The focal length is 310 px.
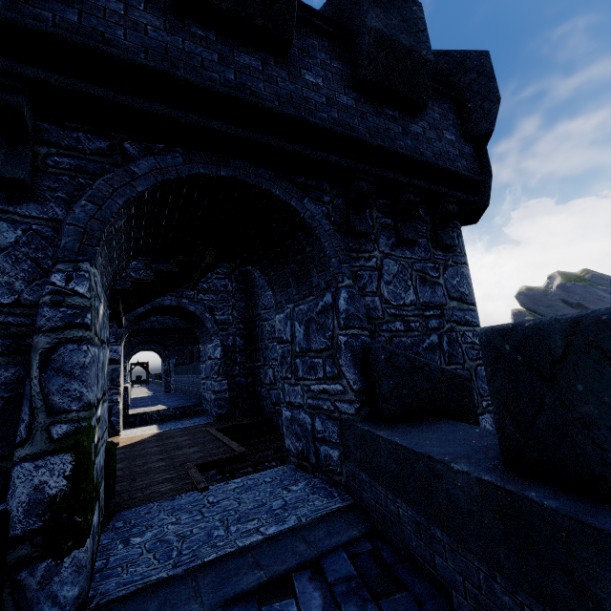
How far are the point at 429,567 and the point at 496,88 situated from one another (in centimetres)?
768

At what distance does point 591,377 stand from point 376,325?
3.07m

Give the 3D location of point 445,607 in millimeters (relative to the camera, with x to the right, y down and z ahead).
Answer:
(1025, 2214, 2238)

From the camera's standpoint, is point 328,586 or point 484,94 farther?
point 484,94

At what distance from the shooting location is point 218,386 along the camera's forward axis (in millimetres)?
10719

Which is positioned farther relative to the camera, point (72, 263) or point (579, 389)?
point (72, 263)

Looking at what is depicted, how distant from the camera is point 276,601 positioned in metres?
2.43

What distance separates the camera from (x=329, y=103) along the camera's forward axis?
4312 mm

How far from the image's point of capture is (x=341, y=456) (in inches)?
163

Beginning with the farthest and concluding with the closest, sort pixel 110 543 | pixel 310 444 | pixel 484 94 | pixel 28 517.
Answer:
pixel 484 94, pixel 310 444, pixel 110 543, pixel 28 517

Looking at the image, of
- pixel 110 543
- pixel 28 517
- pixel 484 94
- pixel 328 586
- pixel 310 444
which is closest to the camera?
pixel 28 517

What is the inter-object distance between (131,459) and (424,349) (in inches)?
262

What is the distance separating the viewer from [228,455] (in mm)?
6215

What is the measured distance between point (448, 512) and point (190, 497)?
3.79 meters

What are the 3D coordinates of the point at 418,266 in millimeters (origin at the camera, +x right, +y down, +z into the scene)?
(1960, -670, 5293)

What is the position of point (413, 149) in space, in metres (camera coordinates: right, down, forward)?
(1.80, -2.59, 5.07)

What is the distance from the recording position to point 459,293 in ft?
18.7

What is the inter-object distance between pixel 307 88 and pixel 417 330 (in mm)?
3901

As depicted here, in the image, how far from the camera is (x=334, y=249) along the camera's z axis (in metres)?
4.35

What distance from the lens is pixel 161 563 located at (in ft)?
9.70

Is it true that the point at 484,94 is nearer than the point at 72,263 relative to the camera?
No

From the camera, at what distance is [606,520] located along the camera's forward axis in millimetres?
1344

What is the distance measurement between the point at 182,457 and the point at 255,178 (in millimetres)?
5879
